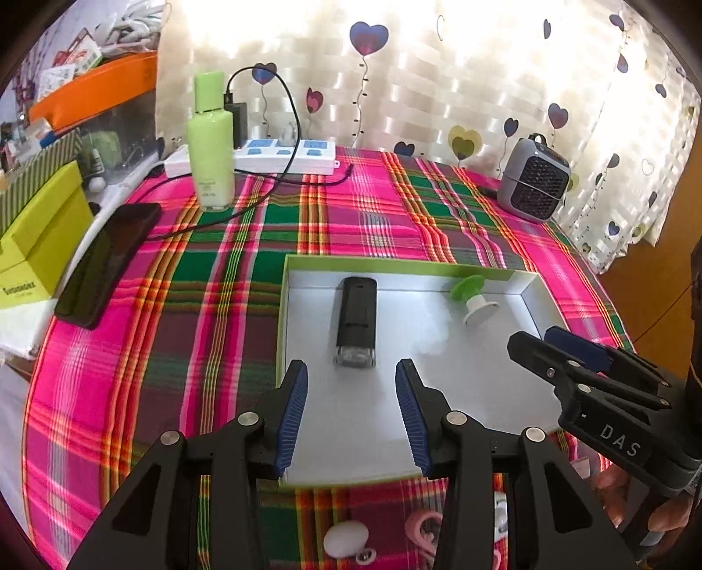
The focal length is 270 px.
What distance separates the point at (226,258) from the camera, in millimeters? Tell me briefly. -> The distance from the camera to the point at (226,258) is 220 mm.
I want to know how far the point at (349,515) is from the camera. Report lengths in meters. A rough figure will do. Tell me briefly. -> Relative to the camera, the point at (349,515) sits at a depth of 0.12 m.
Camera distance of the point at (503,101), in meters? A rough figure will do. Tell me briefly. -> From the lens, the point at (503,101) is about 0.36 m away.
